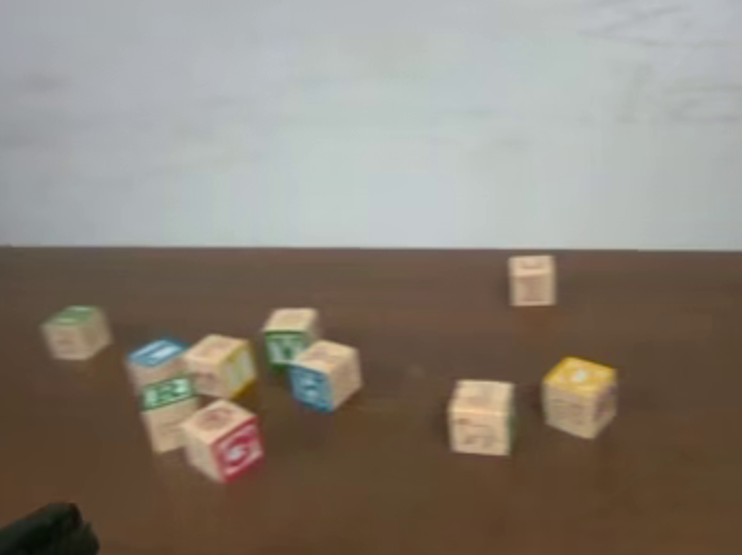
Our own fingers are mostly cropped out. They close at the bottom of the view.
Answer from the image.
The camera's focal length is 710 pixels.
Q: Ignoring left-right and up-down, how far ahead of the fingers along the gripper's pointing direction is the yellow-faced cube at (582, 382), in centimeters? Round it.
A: About 26 cm along the axis.
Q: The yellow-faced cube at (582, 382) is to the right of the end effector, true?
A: Yes.
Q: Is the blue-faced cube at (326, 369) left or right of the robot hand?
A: Going by the photo, left.
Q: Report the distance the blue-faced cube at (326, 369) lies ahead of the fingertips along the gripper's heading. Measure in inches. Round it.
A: 12 in in the pointing direction.
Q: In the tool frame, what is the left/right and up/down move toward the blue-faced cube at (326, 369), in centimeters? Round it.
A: The gripper should go 6 cm to the left and 16 cm down.
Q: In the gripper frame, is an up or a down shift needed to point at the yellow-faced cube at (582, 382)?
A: It's down in the gripper's frame.
